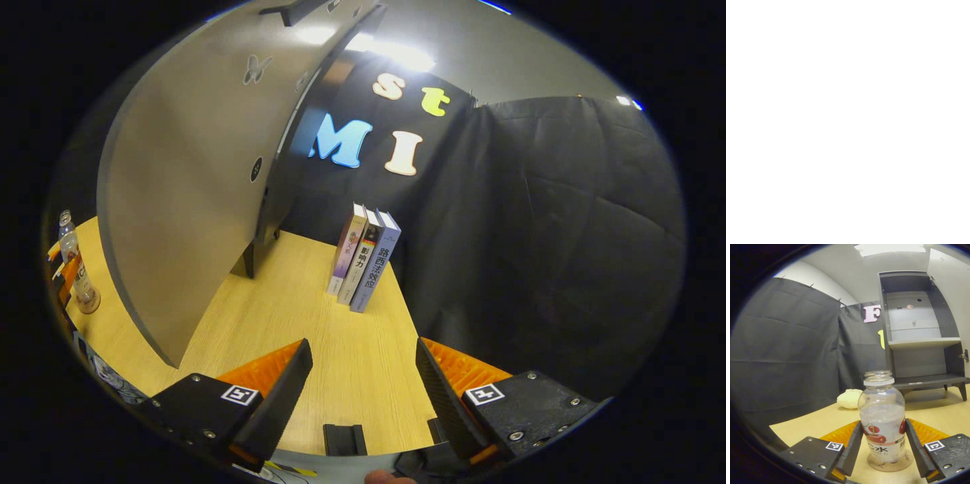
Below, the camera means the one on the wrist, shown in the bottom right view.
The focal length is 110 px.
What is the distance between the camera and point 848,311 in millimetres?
1382

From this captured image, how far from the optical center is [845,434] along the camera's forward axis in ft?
0.332

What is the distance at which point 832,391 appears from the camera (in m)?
1.155

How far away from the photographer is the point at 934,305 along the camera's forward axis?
0.492 meters

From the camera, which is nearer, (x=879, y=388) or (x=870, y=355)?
(x=879, y=388)

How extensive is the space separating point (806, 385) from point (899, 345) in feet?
2.857

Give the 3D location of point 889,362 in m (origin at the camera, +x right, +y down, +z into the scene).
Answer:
(0.173, -0.008, 0.441)

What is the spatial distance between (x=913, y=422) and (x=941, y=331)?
2.506 feet

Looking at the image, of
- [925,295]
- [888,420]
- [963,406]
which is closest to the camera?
[888,420]

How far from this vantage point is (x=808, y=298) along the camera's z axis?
1.005 meters

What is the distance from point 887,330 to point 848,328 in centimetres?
90.7

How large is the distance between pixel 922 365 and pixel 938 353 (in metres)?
0.157

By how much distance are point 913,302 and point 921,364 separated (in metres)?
0.597

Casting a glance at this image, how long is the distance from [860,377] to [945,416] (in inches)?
39.35

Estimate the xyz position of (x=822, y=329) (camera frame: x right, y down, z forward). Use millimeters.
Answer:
(-355, -465, 1214)

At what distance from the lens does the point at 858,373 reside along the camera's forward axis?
1215 mm

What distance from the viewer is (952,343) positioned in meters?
0.335

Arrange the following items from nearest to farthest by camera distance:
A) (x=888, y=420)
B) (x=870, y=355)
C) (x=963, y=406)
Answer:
(x=888, y=420)
(x=963, y=406)
(x=870, y=355)

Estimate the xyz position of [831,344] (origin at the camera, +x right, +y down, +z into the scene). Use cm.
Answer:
(-23.2, -26.0, 125.9)

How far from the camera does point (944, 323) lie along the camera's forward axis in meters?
0.429

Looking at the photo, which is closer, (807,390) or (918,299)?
(918,299)

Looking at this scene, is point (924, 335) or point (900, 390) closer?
point (900, 390)

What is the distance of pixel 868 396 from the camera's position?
0.119 m
